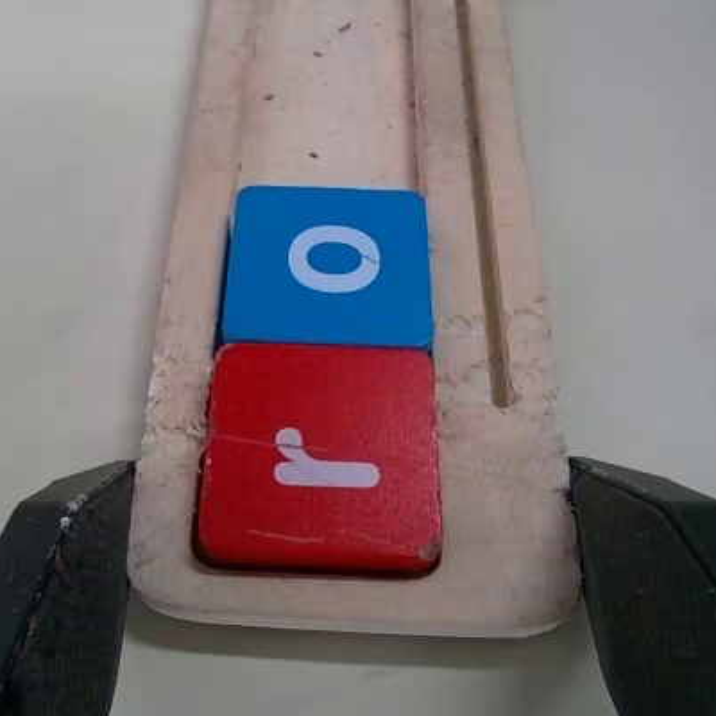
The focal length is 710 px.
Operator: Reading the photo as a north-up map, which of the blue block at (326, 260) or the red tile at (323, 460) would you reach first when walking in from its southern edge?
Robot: The red tile
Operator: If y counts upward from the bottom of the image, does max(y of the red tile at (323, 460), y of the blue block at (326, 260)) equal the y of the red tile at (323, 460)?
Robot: No
